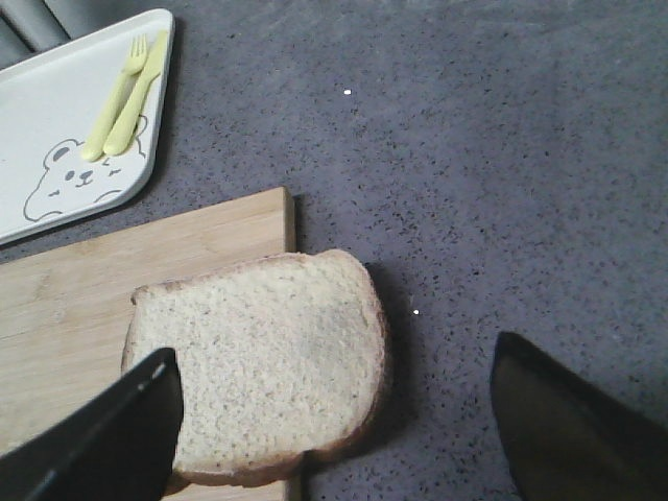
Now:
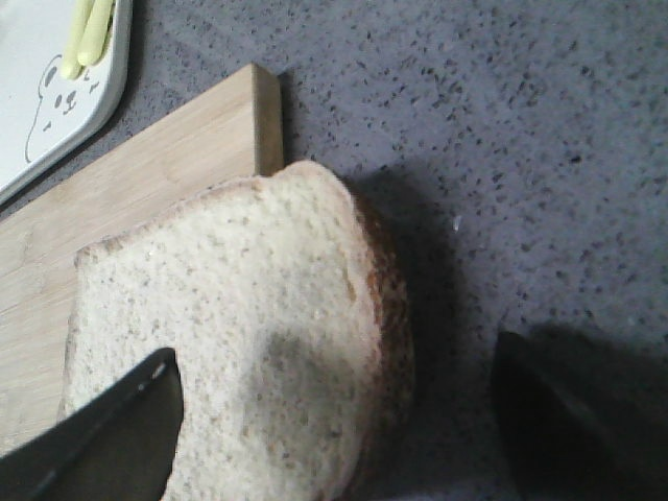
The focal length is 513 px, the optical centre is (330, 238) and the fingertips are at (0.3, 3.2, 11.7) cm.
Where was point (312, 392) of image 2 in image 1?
[340, 374]
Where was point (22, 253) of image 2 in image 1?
[35, 290]
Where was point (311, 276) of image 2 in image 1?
[340, 312]
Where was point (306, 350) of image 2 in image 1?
[336, 352]
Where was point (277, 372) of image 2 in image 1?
[316, 364]
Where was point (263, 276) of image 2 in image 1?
[306, 311]
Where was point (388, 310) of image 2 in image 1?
[387, 332]
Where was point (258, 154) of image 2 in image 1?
[285, 243]
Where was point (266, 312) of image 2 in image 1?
[308, 331]
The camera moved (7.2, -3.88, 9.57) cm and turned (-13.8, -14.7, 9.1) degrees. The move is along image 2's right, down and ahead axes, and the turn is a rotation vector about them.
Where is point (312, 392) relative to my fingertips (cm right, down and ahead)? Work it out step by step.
In image 1: (340, 374)
Lens distortion: small
Corrected for the turn = (340, 374) rotated by (13.8, 14.7, -9.1) degrees = (485, 236)
Disparity in x = 485 − 312 = 173 px
Pixels from centre = 485 − 330 = 155 px
Depth = (focal length × move right − pixels from centre × move ahead) ÷ disparity = (513 × 7.2 − 155 × 9.57) ÷ 173 = (3693.6 − 1483.35) ÷ 173 = 2210.25 ÷ 173 = 12.8 cm
Right of the camera = (x − centre x) × depth ÷ focal length = (312 − 330) × 12.8 ÷ 513 = -0.4 cm
Down from the camera = (y − centre y) × depth ÷ focal length = (392 − 238) × 12.8 ÷ 513 = 3.8 cm
Offset = (right, down, depth) − fingertips = (-0.4, 3.8, 12.8) − (0.3, 3.2, 11.7) = (-0.7, 0.6, 1.1) cm
Is that point where the fingertips would close? maybe
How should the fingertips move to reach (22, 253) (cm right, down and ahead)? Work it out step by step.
In image 1: (35, 290)
Lens distortion: small
Corrected for the turn = (35, 290) rotated by (13.8, 14.7, -9.1) degrees = (192, 198)
Disparity in x = 192 − 22 = 170 px
Pixels from centre = 192 − 330 = -138 px
Depth = (focal length × move right − pixels from centre × move ahead) ÷ disparity = (513 × 7.2 − (-138) × 9.57) ÷ 170 = (3693.6 − (-1320.66)) ÷ 170 = 5014.26 ÷ 170 = 29.5 cm
Right of the camera ≈ -17.5 cm
Down from the camera ≈ 0.8 cm
Offset = (right, down, depth) − fingertips = (-17.5, 0.8, 29.5) − (0.3, 3.2, 11.7) = (-17.8, -2.4, 17.8) cm
Is that point where the fingertips would close? no
